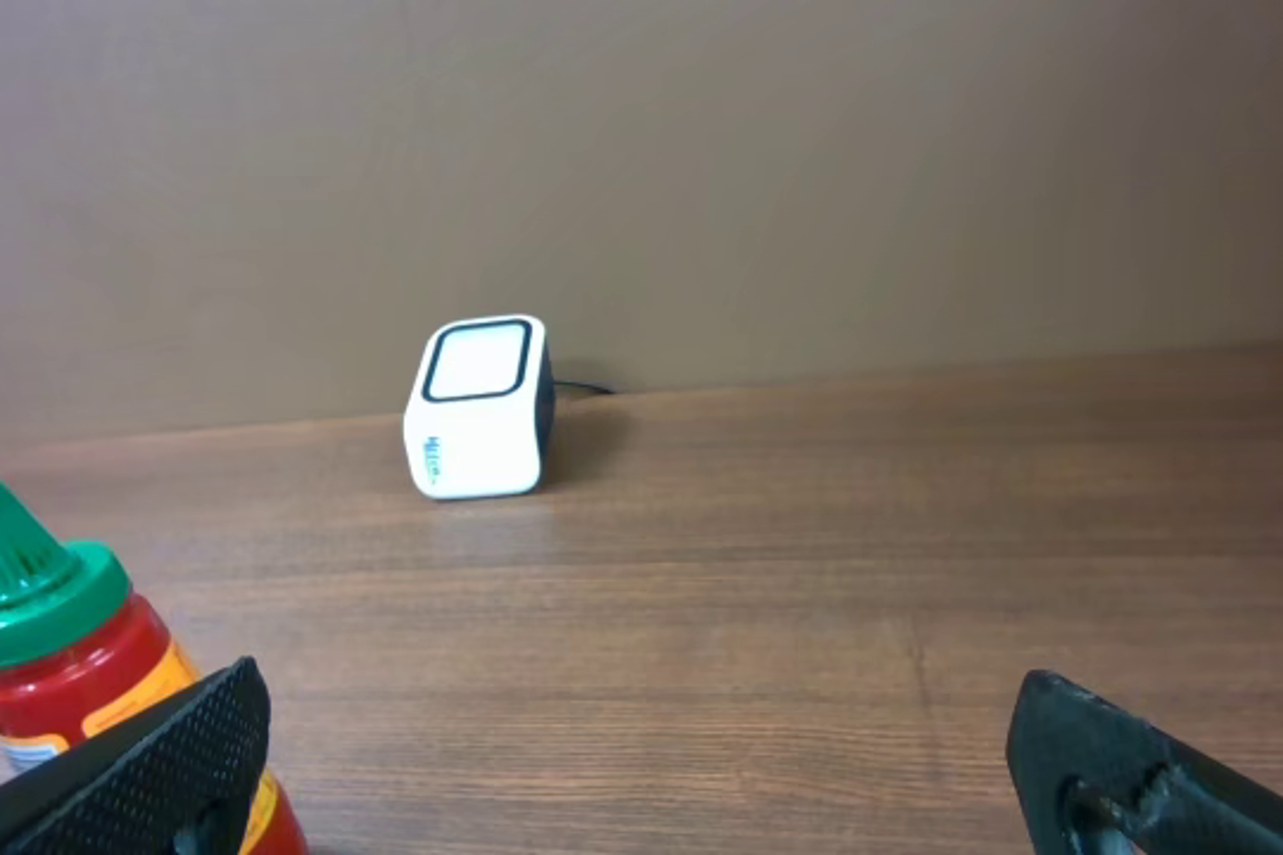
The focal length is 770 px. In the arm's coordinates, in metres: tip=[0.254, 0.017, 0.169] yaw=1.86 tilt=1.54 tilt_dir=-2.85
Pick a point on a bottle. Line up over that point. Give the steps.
Bottle: pixel (67, 651)
Going straight down, the gripper lands: below the image
Gap right in the image ≈ -0.152 m
Gap up in the image ≈ 0.076 m
Image right, in the arm's axes = (cos(yaw), sin(yaw)) = (cos(1.86), sin(1.86)) = (-0.285, 0.958)
Image up, in the arm's axes = (-sin(yaw), cos(yaw)) = (-0.958, -0.285)
Move = gap right · image right + gap up · image up = -0.152 · (-0.285, 0.958) + 0.076 · (-0.958, -0.285) = (-0.029, -0.167) m
Target = tip + move = (0.254, 0.017) + (-0.029, -0.167) = (0.225, -0.150) m
Distance to move = √((-0.029)² + (-0.167)²) = 0.169 m
Lined up before moving (within 0.02 m)? 0.169 ≥ 0.02, so no
